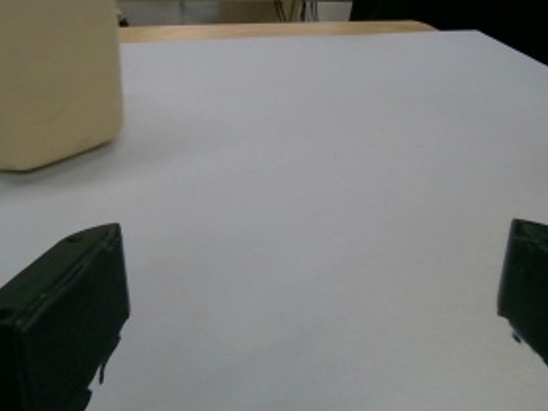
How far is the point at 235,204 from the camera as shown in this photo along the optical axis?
0.800ft

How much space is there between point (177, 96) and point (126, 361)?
21.8 centimetres

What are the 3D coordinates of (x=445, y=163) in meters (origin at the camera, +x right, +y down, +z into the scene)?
(0.128, -0.031, 0.319)

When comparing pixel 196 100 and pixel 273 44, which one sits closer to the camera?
pixel 196 100

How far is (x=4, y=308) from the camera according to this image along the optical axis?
0.059 metres

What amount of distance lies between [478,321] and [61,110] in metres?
0.238

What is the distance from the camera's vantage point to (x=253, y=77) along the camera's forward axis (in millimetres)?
374

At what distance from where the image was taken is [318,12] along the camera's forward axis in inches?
70.68

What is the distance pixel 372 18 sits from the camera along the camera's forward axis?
1445 millimetres

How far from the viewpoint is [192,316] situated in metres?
0.183

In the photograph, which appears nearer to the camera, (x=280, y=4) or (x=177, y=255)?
(x=177, y=255)

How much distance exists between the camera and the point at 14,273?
18.3 centimetres

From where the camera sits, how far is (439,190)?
28.9cm

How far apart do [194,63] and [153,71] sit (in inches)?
1.61

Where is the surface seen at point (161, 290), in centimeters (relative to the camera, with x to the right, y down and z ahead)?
(-5.1, 3.9, 19.0)

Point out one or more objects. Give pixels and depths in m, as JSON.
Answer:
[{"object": "cup", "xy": [14, 69], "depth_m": 0.192}]

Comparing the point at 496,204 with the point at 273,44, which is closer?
the point at 496,204
